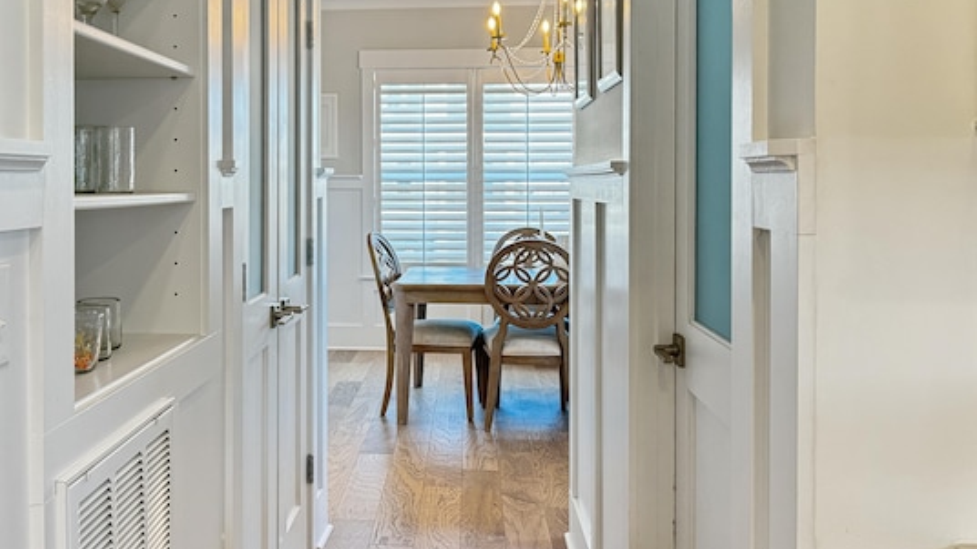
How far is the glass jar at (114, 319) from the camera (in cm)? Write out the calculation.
Endpoints: (82, 298), (120, 347)
Actual size ≈ 10.9 cm
Size in pixels = √((120 − 82)² + (347 − 298)²) = 62 px
Focal length ≈ 920 px
Distance = focal length × actual size ÷ size in pixels = 920 × 10.9 ÷ 62 = 161.7 cm
